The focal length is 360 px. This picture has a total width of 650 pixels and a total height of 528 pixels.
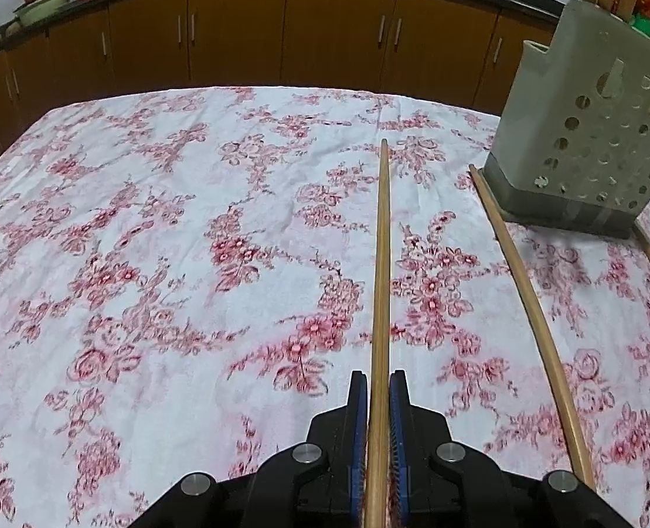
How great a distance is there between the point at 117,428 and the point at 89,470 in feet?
0.071

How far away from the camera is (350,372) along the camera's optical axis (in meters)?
0.135

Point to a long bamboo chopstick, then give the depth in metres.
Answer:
(381, 262), 0.174 metres

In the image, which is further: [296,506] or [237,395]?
[237,395]

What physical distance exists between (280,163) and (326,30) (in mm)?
1197

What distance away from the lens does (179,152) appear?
9.43 inches

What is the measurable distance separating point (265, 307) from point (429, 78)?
4.507 ft

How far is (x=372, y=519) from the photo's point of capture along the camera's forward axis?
93 mm

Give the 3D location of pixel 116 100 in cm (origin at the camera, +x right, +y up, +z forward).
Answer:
(-23.7, 18.3, 32.4)

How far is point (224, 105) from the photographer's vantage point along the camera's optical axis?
0.981 ft

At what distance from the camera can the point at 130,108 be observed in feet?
1.002

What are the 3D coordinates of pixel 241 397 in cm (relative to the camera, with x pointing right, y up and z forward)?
(-3.2, -4.8, 12.5)

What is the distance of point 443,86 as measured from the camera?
1249mm

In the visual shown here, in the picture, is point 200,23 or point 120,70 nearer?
point 200,23

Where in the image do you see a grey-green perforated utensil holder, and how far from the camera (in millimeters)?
[595, 145], 161 millimeters

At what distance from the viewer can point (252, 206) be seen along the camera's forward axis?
0.200 m

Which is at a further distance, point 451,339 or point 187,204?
point 187,204

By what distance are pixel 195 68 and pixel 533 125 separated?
1.446 meters

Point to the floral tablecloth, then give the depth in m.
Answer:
[143, 275], 0.162 m

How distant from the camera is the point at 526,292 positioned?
0.164m
